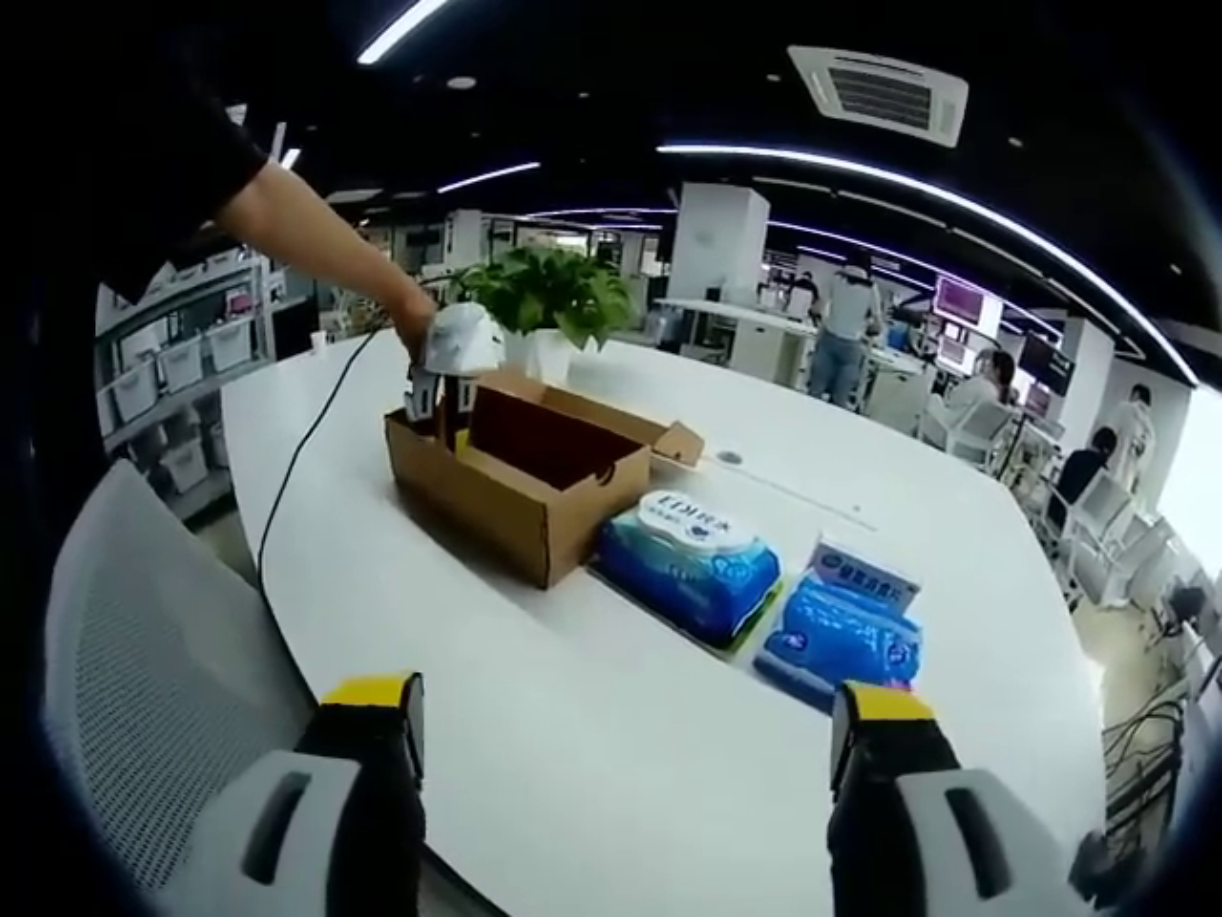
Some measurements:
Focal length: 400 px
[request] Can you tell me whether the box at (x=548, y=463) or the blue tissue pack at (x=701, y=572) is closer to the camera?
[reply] the blue tissue pack
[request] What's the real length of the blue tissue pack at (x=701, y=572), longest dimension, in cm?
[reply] approx. 14.6 cm
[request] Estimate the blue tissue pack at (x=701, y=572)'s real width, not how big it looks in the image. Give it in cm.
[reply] approx. 10.2 cm
